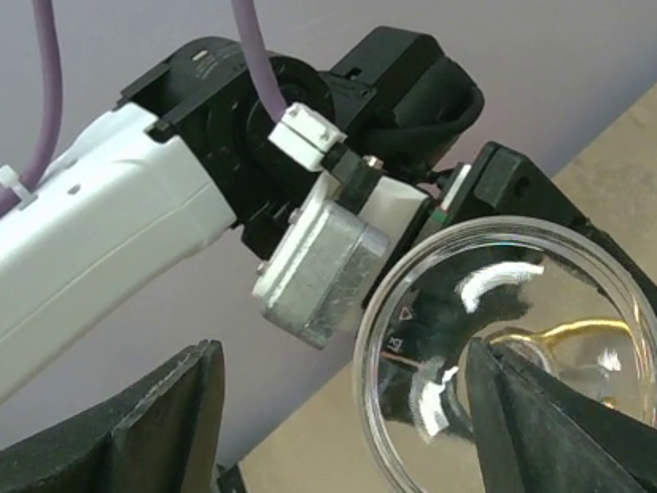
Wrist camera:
- the spot at pixel (353, 240) depth estimate: 218 millimetres
- depth to the spot at pixel (478, 104): 341 millimetres
- farther from camera (the spot at pixel (268, 96) vs the spot at pixel (382, 314)): the spot at pixel (268, 96)
- real distance the spot at pixel (353, 240) to the spot at pixel (268, 96): 63 millimetres
- the spot at pixel (93, 78) distance to camera: 476 millimetres
- the spot at pixel (178, 331) ↔ the spot at pixel (93, 78) distance: 235 millimetres
